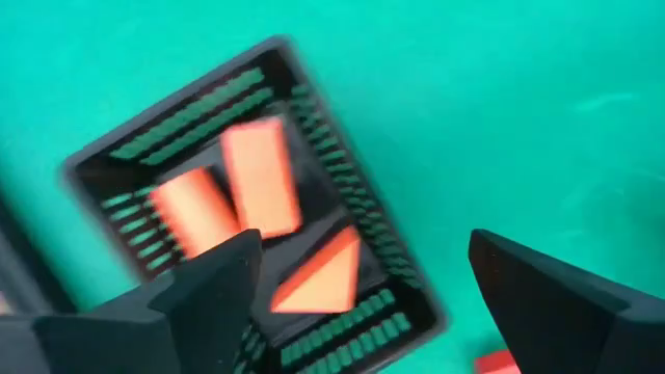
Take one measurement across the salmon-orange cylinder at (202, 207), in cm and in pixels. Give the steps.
Physical span ≈ 3.2 cm
Edge pixels: (168, 226), (222, 196)
Span in pixels = √((222 - 168)² + (226 - 196)²) = 62 px
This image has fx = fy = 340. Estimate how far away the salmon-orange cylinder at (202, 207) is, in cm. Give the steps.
Distance from the camera = focal length · physical span / span in pixels = 340 · 3.2 / 62 = 17.5 cm
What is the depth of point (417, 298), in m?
0.173
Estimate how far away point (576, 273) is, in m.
0.073
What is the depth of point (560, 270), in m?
0.074
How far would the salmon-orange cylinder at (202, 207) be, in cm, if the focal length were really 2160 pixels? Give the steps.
Distance from the camera = focal length · physical span / span in pixels = 2160 · 3.2 / 62 = 111.5 cm
